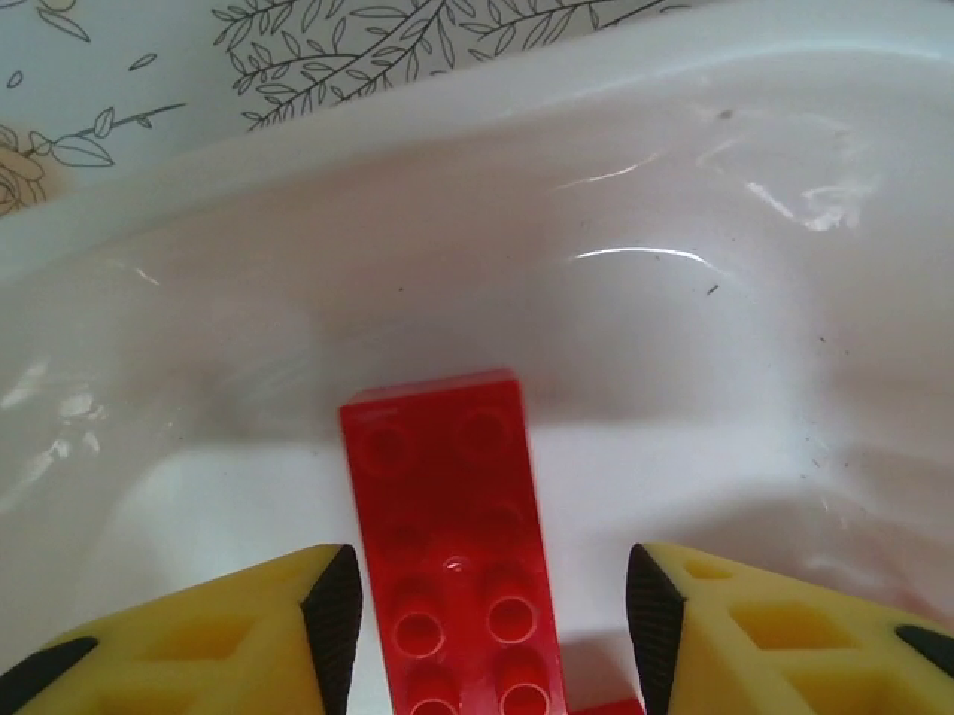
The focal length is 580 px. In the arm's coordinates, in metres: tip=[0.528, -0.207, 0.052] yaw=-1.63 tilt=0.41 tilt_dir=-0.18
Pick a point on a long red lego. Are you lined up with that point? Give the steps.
Long red lego: pixel (449, 553)
Where the gripper would land: (491, 555)
Gap right in the image ≈ -0.007 m
Gap up in the image ≈ 0.001 m
Image right, in the arm's axes = (cos(yaw), sin(yaw)) = (cos(-1.63), sin(-1.63)) = (-0.059, -0.998)
Image up, in the arm's axes = (-sin(yaw), cos(yaw)) = (0.998, -0.059)
Move = gap right × image right + gap up × image up = -0.007 × (-0.059, -0.998) + 0.001 × (0.998, -0.059) = (0.001, 0.007) m
Target = tip + move = (0.528, -0.207) + (0.001, 0.007) = (0.529, -0.200) m
Length of the move = √(0.001² + 0.007²) = 0.007 m
Lined up (within 0.02 m)? 0.007 < 0.02, so yes
